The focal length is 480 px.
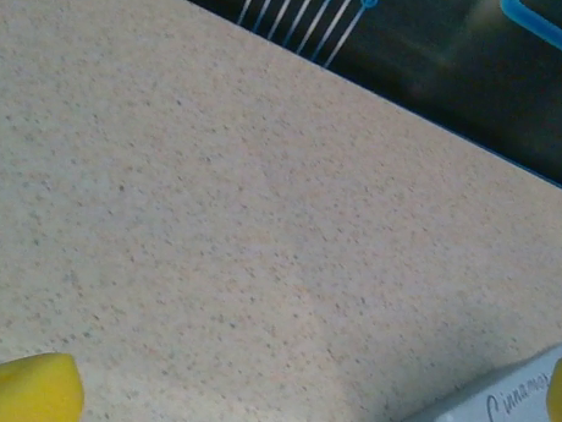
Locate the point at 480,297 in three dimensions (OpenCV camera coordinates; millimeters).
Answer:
(196, 85, 457)

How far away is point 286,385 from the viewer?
33.4cm

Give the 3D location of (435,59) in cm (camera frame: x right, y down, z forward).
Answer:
(17.8, -17.4, 53.5)

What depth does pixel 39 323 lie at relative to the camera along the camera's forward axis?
0.958ft

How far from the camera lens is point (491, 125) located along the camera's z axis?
0.597 m

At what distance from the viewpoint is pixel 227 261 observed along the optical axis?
0.365m

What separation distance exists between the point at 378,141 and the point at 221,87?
177mm

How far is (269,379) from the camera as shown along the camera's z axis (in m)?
0.331

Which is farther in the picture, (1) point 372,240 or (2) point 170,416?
(1) point 372,240

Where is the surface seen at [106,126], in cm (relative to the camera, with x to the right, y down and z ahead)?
(-13.7, -6.6, 38.1)

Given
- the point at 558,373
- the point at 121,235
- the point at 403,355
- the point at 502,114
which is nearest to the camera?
the point at 558,373

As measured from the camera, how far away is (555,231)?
22.48 inches

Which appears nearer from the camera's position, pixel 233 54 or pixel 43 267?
pixel 43 267

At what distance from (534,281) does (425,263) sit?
0.151m

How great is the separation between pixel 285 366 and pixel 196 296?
3.17 inches

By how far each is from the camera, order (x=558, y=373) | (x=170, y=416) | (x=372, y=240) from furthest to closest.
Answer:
(x=372, y=240) → (x=170, y=416) → (x=558, y=373)

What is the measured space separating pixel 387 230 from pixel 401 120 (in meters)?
0.166

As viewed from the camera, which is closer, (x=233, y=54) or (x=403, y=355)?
(x=403, y=355)

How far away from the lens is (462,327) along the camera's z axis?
0.428 meters

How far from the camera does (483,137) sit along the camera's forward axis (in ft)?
2.020

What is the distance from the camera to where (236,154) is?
421 millimetres

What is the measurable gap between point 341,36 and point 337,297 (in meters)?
0.303

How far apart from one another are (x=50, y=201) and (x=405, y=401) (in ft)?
0.982
